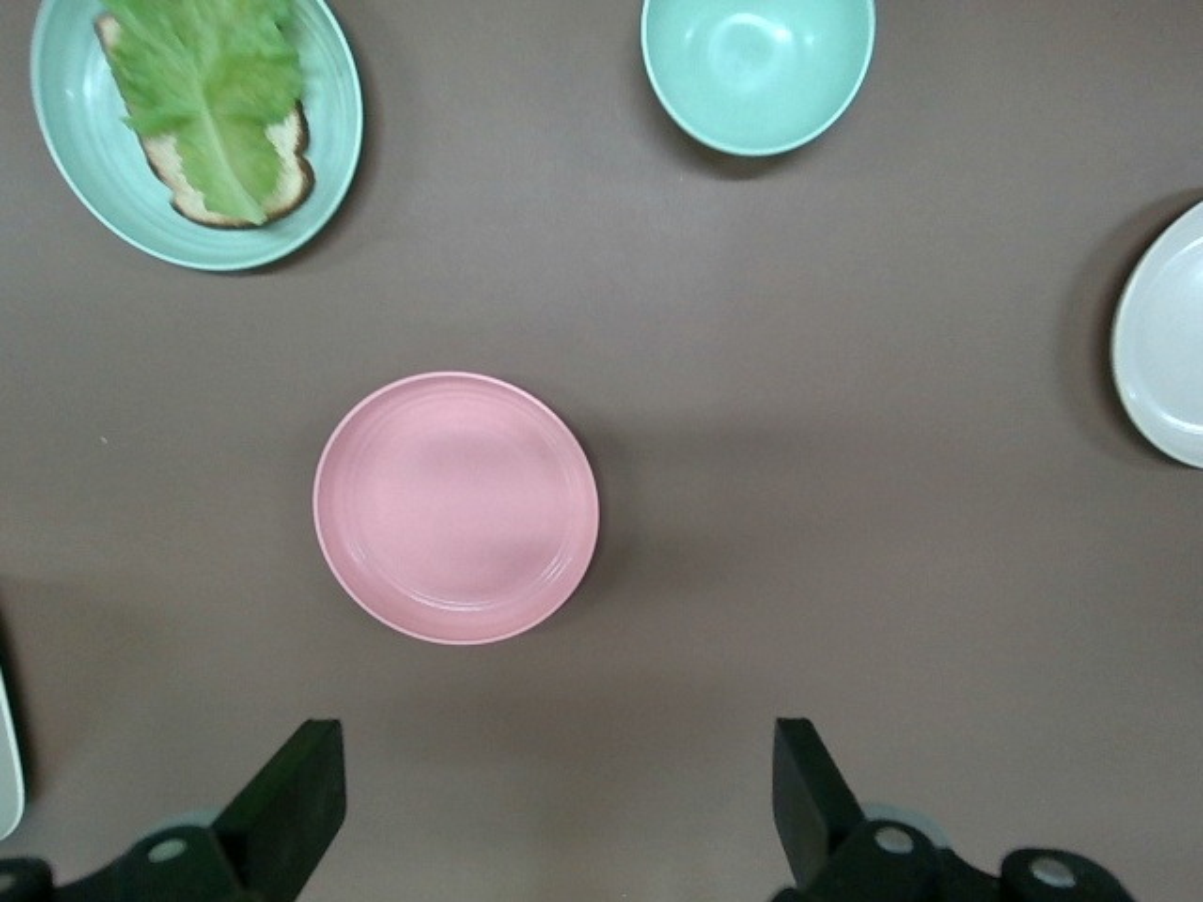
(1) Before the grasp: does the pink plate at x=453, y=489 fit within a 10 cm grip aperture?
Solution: No
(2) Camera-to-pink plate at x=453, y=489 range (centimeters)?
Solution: 52.4
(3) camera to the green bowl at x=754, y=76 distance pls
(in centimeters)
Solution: 45.8
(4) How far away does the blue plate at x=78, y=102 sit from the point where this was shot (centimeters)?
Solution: 45.7
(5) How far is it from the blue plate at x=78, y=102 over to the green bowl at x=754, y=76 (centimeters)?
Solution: 42.8
